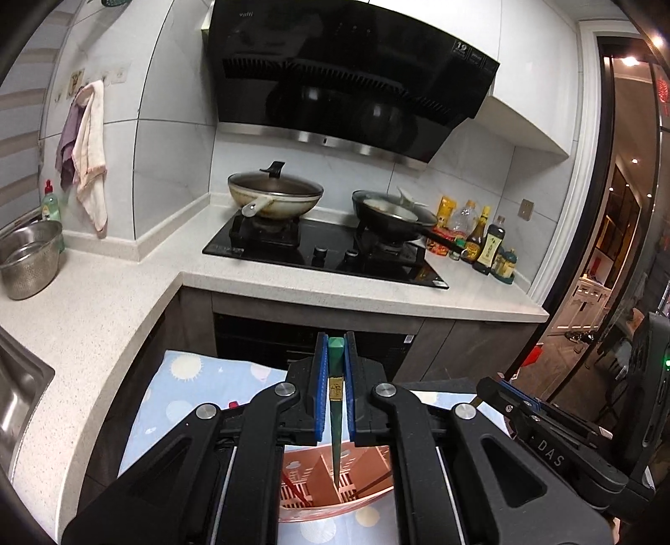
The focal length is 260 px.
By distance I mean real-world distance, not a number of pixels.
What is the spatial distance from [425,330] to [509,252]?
2.103ft

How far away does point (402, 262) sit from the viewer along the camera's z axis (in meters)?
0.867

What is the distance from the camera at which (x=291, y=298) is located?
0.614 metres

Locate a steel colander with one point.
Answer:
(29, 260)

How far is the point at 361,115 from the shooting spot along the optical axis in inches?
32.38

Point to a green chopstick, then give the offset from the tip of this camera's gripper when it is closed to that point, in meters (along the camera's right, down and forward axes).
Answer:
(335, 403), offset (0.000, 0.028, -0.018)

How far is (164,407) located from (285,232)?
2.152ft

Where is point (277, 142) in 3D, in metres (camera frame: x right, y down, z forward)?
(-0.244, -0.540, 0.961)

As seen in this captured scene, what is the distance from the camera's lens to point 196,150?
2.515 ft

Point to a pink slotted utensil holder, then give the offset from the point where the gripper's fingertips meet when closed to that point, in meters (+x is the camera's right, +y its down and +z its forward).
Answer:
(310, 482), offset (-0.030, 0.222, 0.105)

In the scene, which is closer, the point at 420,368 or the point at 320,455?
the point at 320,455

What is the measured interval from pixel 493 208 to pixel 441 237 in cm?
80.5

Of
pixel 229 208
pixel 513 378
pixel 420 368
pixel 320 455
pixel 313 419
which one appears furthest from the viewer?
pixel 513 378

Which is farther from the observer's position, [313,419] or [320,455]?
[320,455]

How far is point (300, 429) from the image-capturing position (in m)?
0.063

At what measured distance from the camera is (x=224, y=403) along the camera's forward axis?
0.346 meters

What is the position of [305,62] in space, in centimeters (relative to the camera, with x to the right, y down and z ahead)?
(-8.9, -62.1, 57.3)

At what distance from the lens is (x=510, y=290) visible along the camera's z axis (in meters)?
0.927

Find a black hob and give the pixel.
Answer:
[327,252]

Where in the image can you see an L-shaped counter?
(105, 302)

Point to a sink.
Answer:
(17, 398)

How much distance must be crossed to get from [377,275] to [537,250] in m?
0.812

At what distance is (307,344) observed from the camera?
716 mm
